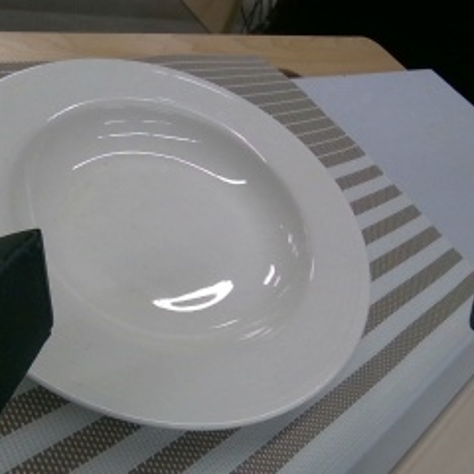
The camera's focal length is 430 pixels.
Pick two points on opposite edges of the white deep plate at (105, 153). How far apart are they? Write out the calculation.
True span ≈ 20.4 cm
Edges: (3, 79), (298, 404)
Span in pixels = √((298 - 3)² + (404 - 79)²) = 439 px
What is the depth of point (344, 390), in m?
0.220
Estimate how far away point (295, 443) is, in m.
0.193
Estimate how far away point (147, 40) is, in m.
0.392
